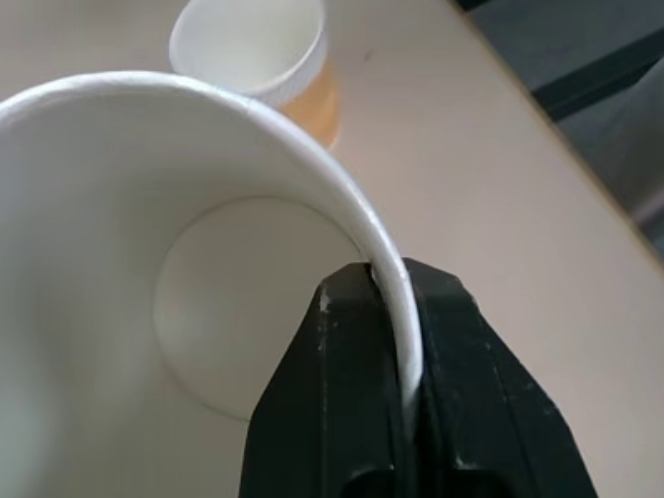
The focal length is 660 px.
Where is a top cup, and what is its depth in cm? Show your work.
Position in the image: (249, 32)
Edges: (193, 0), (331, 68)
Size in the image = √((331 - 193)² + (68 - 0)²) = 154 px
Real size ≈ 7.0 cm
Depth = focal length · real size / size in the image = 660 · 7.0 / 154 = 30.0 cm
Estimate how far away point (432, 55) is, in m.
0.358
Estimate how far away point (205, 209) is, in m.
0.134
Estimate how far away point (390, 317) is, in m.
0.071
